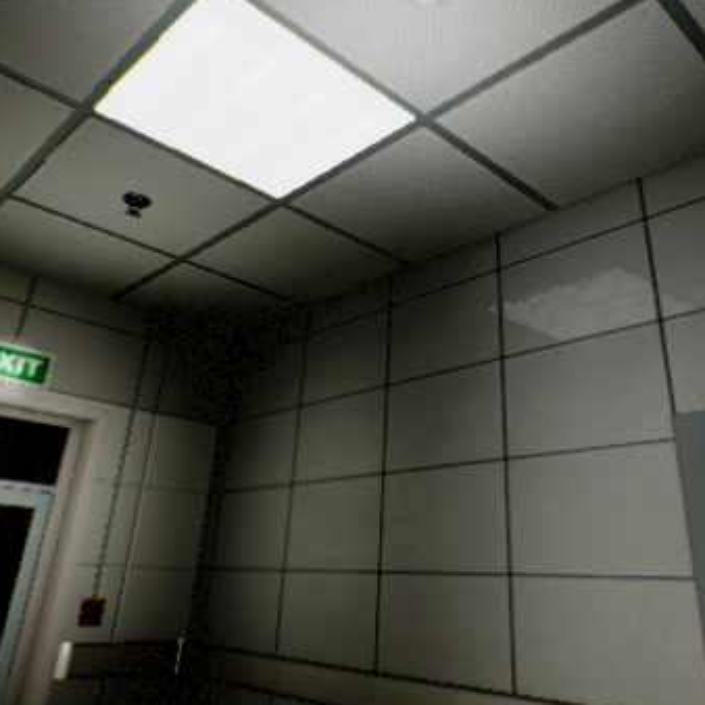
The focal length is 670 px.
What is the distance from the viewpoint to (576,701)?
2.68m

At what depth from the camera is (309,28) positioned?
7.24 feet

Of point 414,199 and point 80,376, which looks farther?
point 80,376

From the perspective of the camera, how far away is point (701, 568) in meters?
2.39

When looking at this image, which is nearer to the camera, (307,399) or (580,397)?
(580,397)

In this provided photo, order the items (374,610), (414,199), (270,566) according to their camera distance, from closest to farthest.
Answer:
(414,199)
(374,610)
(270,566)

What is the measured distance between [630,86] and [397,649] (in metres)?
2.74

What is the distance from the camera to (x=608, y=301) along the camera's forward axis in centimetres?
293

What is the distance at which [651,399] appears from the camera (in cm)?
269

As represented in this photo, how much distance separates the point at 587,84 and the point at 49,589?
4112 millimetres

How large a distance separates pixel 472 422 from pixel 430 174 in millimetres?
1243

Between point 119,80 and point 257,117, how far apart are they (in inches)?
21.6

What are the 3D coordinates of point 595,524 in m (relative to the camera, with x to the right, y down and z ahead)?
(0.99, 0.68, 2.77)

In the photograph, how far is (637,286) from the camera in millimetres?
2837

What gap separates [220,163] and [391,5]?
1257mm

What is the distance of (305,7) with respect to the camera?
2.12 metres

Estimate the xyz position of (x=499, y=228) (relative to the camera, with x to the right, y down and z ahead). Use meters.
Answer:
(0.79, -0.67, 3.46)

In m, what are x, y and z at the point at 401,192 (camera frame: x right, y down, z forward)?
(0.25, -0.79, 3.19)

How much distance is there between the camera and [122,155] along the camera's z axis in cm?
305

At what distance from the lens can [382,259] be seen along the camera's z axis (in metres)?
3.91

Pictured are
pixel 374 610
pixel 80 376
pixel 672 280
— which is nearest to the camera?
pixel 672 280

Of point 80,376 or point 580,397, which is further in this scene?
point 80,376

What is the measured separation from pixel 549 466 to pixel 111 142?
2420 mm
